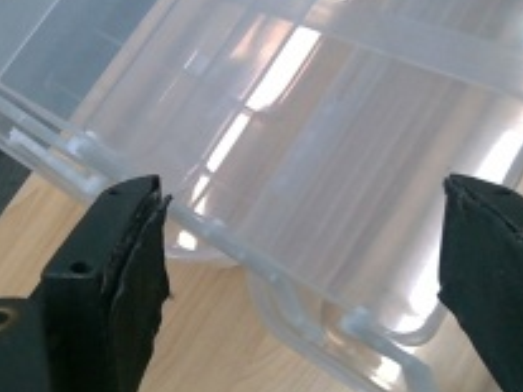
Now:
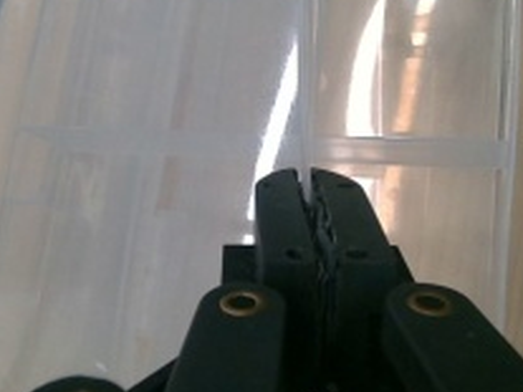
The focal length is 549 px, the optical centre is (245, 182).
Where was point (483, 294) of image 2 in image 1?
out of view
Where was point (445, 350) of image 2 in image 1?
on the gripper
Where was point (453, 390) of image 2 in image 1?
on the gripper
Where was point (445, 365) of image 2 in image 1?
on the gripper
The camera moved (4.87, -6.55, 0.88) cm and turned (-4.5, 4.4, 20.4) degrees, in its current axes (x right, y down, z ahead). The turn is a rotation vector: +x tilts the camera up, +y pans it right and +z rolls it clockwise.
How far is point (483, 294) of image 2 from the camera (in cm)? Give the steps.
In image 1: out of view, so can't triangulate
Estimated depth ~ 26.3 cm
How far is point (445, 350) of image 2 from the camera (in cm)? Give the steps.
In image 1: it moves with the camera, so can't triangulate
Estimated depth ~ 6.3 cm
